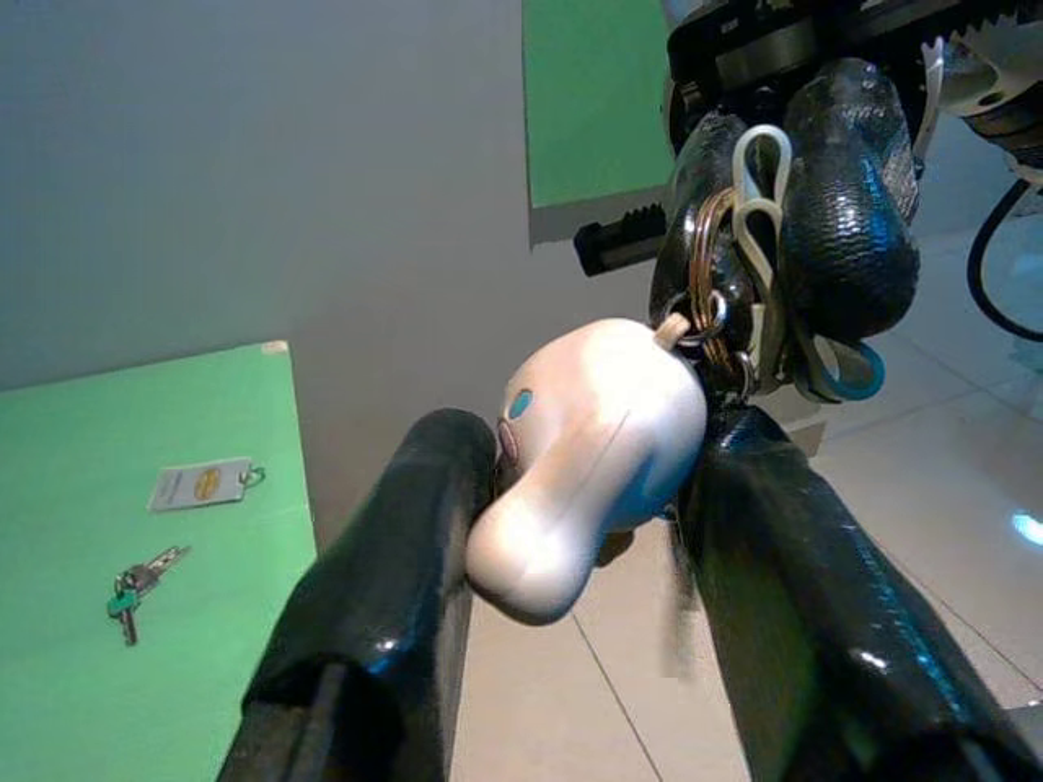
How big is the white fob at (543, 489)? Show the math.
Real span ≈ 3.7 cm
Endpoints: (467, 573), (670, 352)
Apparent span = √((670 - 467)² + (573 - 352)²) = 300 px
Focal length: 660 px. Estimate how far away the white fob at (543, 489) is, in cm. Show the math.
Depth = focal length × real span / apparent span = 660 × 3.7 / 300 = 8.1 cm
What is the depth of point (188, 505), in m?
0.540
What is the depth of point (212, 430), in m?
0.614
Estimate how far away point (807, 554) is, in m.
0.065
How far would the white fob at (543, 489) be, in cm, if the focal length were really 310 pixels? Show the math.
Depth = focal length × real span / apparent span = 310 × 3.7 / 300 = 3.8 cm
